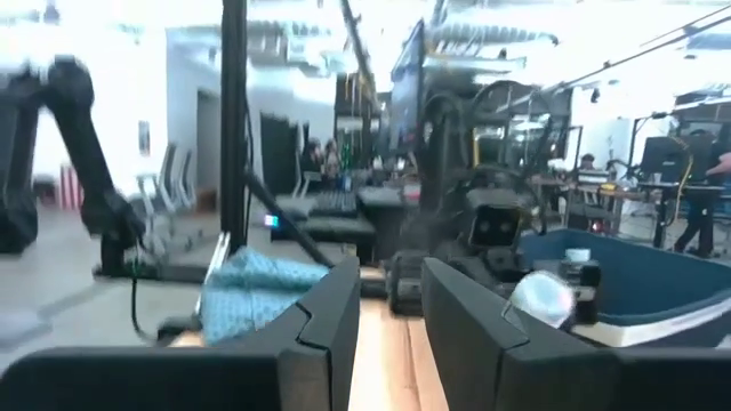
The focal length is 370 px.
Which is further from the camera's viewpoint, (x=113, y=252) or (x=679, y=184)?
(x=679, y=184)

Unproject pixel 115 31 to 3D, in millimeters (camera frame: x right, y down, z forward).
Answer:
(-2988, -2139, 4443)

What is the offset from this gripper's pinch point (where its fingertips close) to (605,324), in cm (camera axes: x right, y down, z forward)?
(24.4, 10.4, 27.1)

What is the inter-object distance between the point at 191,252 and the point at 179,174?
0.807 m

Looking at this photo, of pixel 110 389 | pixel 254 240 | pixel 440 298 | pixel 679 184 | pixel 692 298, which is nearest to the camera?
pixel 110 389

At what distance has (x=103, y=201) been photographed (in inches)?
26.60

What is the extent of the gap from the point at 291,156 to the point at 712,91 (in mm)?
5193

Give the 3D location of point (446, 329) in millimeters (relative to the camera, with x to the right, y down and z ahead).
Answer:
(20, 29, 86)

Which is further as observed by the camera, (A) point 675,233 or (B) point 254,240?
(A) point 675,233

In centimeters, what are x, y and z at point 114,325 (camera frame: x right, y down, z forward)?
(-147.4, 70.9, 218.3)

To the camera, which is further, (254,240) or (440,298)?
(254,240)

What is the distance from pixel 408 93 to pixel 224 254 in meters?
0.778

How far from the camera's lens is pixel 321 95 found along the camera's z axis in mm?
5050

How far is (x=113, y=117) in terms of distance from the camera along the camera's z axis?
4.456 meters

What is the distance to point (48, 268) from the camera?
300.8cm

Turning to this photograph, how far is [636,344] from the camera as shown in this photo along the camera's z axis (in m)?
0.385

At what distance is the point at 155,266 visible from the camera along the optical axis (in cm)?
76.4

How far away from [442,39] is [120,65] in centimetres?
397.5

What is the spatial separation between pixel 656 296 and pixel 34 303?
324.7 centimetres

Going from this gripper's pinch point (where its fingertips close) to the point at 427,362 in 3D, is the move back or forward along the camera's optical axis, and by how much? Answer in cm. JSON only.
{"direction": "forward", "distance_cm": 39.3}

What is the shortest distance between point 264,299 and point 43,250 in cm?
406.0

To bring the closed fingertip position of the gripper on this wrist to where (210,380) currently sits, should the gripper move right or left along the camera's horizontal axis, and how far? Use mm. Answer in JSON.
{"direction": "left", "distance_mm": 25}

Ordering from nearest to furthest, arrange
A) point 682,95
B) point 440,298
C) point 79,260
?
point 440,298
point 79,260
point 682,95

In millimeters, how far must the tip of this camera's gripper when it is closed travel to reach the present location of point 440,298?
21

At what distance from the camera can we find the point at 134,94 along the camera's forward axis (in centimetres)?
459.1

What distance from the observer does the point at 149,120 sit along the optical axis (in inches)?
184.41

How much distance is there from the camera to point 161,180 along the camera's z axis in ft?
11.657
